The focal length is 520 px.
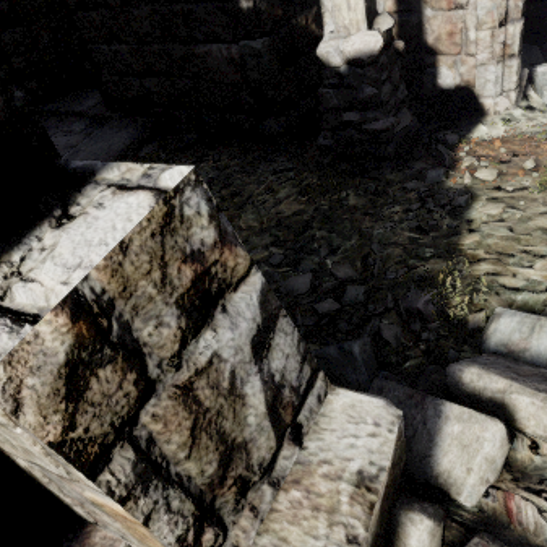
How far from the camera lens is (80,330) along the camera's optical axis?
46.2 inches

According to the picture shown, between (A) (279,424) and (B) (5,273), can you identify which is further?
(A) (279,424)

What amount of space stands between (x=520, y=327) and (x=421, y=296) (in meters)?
0.58

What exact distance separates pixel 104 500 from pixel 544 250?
10.4ft

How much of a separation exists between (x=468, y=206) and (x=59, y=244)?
3.50m

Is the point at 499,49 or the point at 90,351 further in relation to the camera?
the point at 499,49

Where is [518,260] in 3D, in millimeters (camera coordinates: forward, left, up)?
(3441, -1589, 77)

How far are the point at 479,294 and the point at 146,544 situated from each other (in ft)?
8.00

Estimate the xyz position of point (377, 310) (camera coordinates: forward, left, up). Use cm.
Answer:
(338, -67, -25)

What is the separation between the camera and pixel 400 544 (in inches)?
74.2

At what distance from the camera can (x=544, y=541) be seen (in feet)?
6.25

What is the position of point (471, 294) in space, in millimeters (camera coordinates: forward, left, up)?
(3298, -1235, -139)

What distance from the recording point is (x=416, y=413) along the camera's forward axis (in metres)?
2.38

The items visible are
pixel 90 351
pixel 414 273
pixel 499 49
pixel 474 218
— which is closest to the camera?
pixel 90 351

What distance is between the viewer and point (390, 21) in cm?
447

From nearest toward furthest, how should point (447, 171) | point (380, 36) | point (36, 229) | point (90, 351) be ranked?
point (90, 351)
point (36, 229)
point (380, 36)
point (447, 171)

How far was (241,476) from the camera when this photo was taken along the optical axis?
5.10ft

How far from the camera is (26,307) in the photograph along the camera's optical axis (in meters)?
1.15

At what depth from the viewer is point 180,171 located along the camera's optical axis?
1426 millimetres

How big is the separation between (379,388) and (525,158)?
3201 millimetres

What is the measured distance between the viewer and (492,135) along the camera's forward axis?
5.37m

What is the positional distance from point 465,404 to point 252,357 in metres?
1.40
